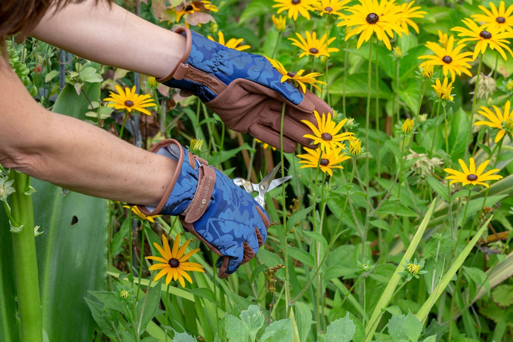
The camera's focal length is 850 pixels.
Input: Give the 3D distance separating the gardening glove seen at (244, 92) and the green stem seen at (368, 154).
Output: Approx. 21 cm.
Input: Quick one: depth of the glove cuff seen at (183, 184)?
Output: Approx. 108 cm.
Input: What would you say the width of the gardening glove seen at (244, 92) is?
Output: Approx. 12 cm.
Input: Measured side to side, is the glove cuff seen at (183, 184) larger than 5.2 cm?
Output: Yes.
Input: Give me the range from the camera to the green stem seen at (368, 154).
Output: Approx. 131 cm.
